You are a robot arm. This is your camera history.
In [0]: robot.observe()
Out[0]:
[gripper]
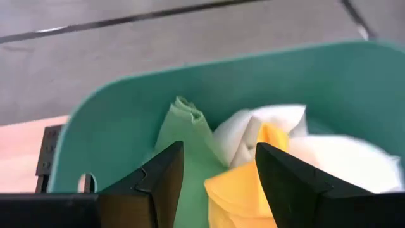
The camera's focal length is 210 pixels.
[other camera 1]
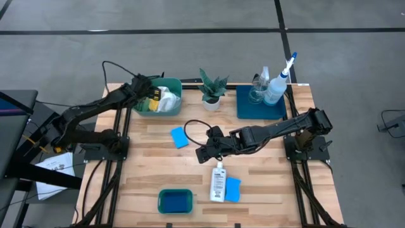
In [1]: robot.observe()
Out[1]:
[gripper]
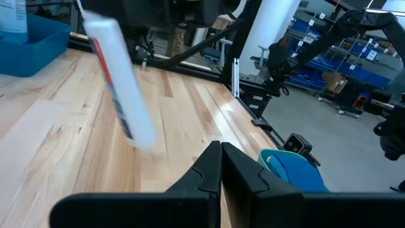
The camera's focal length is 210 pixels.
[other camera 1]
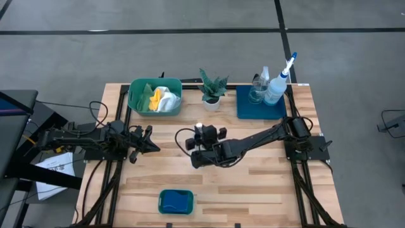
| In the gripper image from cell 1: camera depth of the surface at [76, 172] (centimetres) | 26.0 |
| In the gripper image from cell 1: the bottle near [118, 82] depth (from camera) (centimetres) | 21.8 |
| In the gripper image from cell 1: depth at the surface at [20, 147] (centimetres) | 26.4 |
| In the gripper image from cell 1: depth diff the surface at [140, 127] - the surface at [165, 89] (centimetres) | -34.5 |
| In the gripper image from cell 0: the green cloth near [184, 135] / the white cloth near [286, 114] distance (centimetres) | 9.3 |
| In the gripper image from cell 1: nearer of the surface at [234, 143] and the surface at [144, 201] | surface at [144, 201] |
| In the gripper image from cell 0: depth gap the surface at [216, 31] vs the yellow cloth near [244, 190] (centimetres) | 139.2 |
